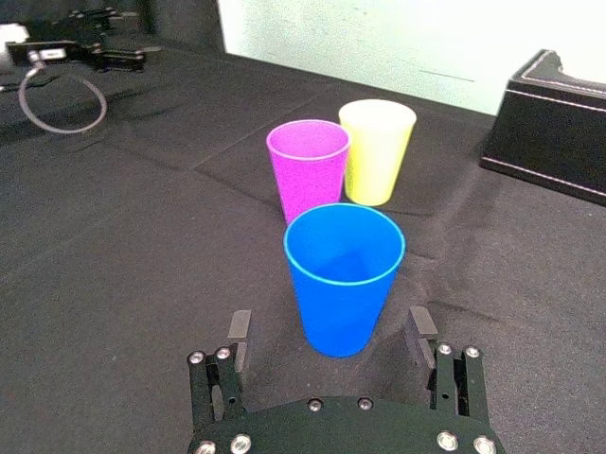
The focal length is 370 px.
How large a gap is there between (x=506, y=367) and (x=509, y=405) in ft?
0.080

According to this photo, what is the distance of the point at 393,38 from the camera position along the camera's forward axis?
2.582 ft

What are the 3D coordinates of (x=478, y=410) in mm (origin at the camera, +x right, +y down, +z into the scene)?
(62, 64, 134)

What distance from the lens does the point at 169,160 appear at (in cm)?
42.2

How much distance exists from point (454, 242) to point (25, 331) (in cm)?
32.8

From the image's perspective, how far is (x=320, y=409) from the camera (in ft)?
0.391

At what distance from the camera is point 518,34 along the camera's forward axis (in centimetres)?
64.8

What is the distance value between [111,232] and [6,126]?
31.2 cm

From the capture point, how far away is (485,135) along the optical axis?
461mm

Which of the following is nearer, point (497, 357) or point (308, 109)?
point (497, 357)

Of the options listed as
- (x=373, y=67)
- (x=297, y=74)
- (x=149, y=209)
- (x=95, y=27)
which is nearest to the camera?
(x=149, y=209)

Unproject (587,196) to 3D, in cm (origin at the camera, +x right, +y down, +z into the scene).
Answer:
(27.0, -3.5, 35.5)

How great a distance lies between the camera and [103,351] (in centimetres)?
23.9

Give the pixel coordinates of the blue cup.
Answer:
(345, 275)

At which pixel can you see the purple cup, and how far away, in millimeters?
(309, 168), 266 millimeters

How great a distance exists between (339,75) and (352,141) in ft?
2.256

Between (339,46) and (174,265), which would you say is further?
(339,46)

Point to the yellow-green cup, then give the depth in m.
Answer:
[377, 149], 0.305 m

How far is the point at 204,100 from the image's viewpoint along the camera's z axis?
21.77 inches

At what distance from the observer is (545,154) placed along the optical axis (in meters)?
0.358
